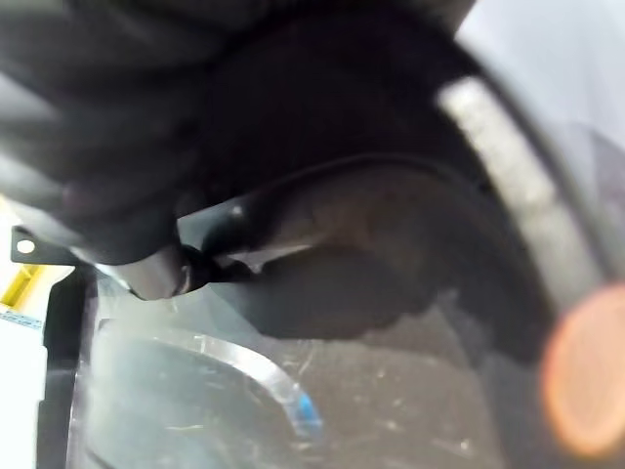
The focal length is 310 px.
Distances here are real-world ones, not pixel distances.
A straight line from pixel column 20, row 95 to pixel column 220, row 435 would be 13.9 cm long.
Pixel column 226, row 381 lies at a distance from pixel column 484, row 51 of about 16.3 cm.
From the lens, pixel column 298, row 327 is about 12.8 cm away.
